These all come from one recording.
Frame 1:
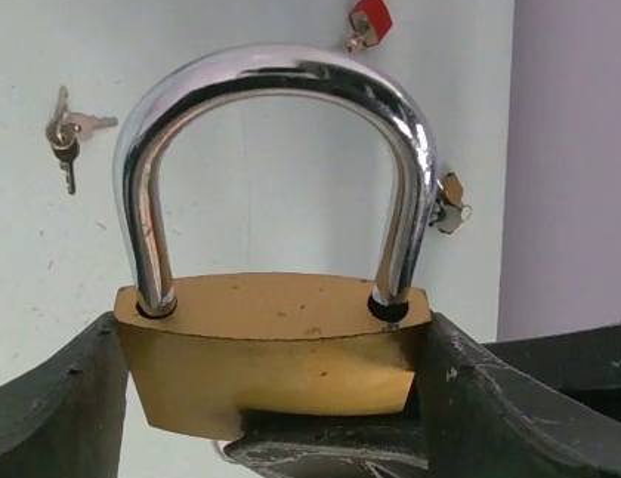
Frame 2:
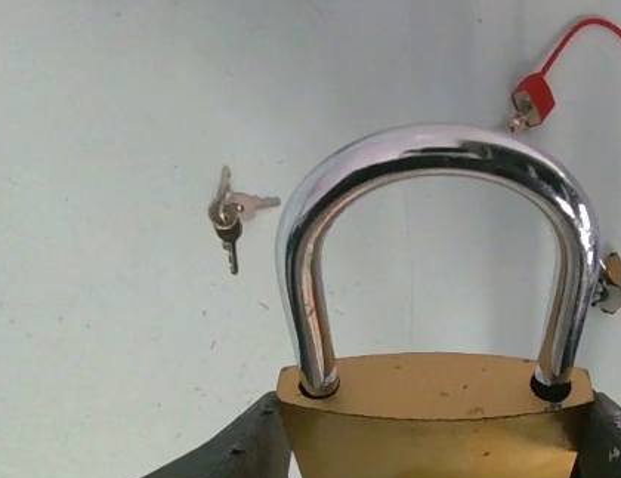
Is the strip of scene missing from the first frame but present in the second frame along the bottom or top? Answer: Top.
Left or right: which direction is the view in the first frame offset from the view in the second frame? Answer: Right.
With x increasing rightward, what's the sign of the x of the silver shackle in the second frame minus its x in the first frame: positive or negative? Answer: Positive.
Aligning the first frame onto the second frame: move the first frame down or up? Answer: Down.
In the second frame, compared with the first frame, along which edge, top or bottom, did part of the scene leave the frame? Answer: Bottom.
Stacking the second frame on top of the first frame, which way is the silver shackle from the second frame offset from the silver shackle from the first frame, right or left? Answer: Right.
